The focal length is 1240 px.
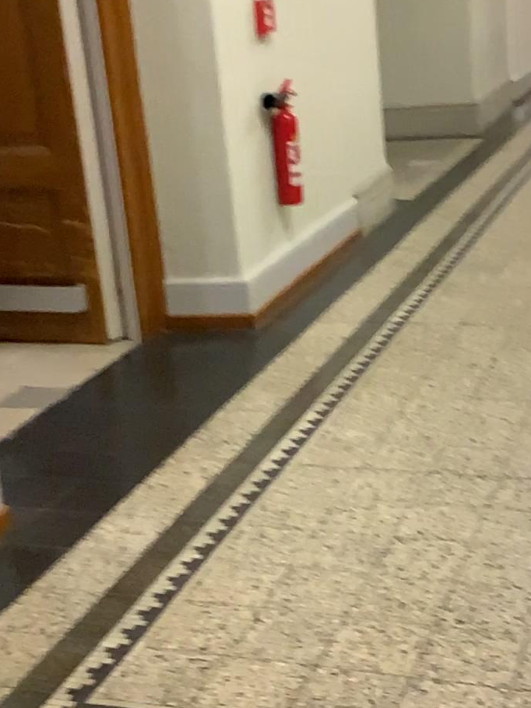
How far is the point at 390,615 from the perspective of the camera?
2.75m

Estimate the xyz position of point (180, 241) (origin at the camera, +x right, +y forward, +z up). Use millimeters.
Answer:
(-341, 4988, 452)

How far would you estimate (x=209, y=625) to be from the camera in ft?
9.11

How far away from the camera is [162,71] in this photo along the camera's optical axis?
188 inches

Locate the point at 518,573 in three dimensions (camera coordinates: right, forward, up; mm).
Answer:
(585, 2859, -507)

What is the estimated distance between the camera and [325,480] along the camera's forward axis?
3.44 m

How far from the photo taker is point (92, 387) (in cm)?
441

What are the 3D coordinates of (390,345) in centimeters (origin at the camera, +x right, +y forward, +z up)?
(45, 450, 3)

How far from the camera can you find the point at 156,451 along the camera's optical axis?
3776mm

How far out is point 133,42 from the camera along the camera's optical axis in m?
4.76

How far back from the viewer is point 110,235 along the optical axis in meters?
4.77

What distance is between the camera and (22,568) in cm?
313
